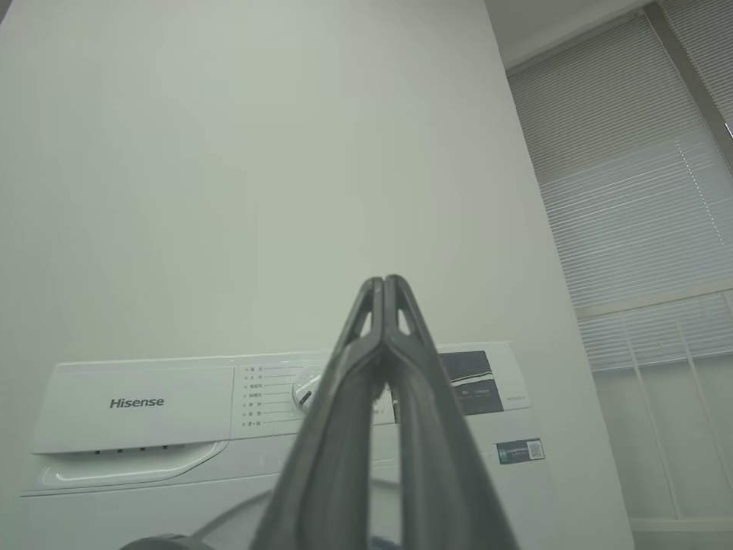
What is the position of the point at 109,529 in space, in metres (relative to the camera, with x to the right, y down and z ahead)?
(-0.257, 0.255, 0.383)

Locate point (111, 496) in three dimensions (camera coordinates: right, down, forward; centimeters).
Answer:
(-26.2, 22.7, 39.3)

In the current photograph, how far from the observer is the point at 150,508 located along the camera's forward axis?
396mm

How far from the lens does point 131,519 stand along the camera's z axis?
1.278 ft

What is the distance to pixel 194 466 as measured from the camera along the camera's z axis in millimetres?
419

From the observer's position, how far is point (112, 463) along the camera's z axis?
1.330 feet

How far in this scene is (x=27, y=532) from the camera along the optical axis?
363 mm

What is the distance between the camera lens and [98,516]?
0.385 m

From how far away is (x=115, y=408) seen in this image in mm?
428

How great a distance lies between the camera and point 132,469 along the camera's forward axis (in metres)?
0.408

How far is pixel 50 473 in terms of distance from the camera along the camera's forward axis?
0.388 metres
